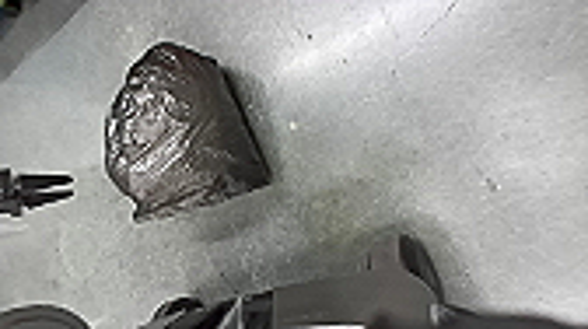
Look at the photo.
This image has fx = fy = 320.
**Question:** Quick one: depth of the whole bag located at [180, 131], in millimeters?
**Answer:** The depth is 562 millimeters.

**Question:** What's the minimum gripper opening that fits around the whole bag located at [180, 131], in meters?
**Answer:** 0.266 meters or so.

